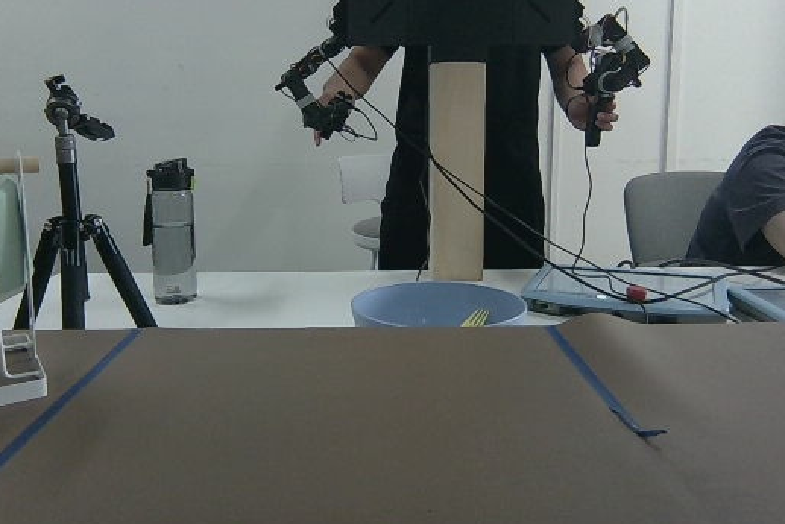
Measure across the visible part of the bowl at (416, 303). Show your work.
True span: about 19.7 cm
Edge pixels: (351, 303), (524, 303)
Span in the image = 524 - 351 = 173 px
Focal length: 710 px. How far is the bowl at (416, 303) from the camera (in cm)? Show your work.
Depth = focal length * true span / span in the image = 710 * 19.7 / 173 = 80.8 cm
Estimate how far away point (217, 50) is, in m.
2.443
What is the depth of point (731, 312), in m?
1.066
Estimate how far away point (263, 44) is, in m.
2.450
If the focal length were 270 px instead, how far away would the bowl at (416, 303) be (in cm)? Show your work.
Depth = focal length * true span / span in the image = 270 * 19.7 / 173 = 30.7 cm
